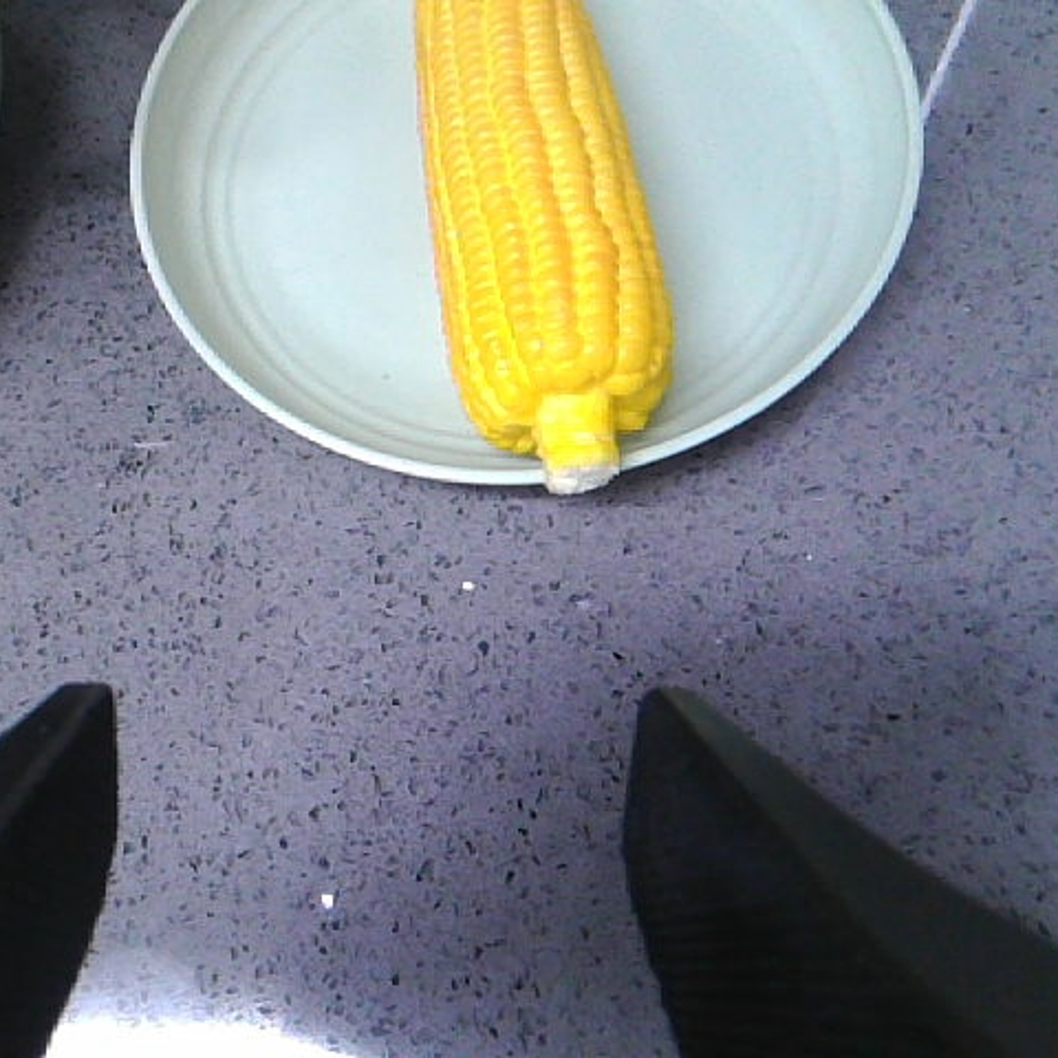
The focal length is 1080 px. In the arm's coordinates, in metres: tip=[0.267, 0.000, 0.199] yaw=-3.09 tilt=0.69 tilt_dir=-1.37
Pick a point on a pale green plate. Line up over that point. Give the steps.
Pale green plate: pixel (296, 245)
Spot straight below the gripper: (443, 805)
Offset right in the picture ~ -0.038 m
Offset up in the picture ~ 0.143 m
Picture right, in the arm's axes = (cos(yaw), sin(yaw)) = (cos(-3.09), sin(-3.09)) = (-0.999, -0.052)
Picture up, in the arm's axes = (-sin(yaw), cos(yaw)) = (0.052, -0.999)
Move = offset right * picture right + offset up * picture up = -0.038 * (-0.999, -0.052) + 0.143 * (0.052, -0.999) = (0.045, -0.141) m
Target = tip + move = (0.267, 0.000) + (0.045, -0.141) = (0.312, -0.141) m
Distance to move = sqrt(0.045**2 + (-0.141)**2) = 0.148 m
Lined up before moving (within 0.02 m)? 0.148 >= 0.02, so no
